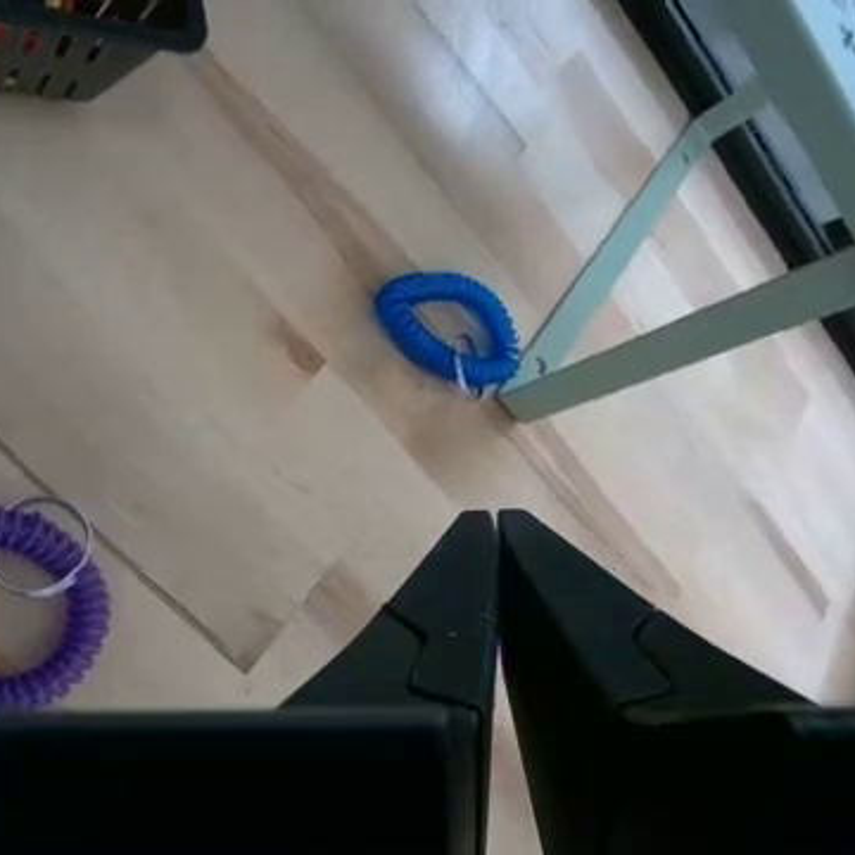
**Question:** the blue coil located at (480, 369) how wide
(in cm)
**Answer:** Approximately 5 cm.

**Question:** Camera distance of the blue coil located at (480, 369), in cm?
**Answer:** Approximately 28 cm.

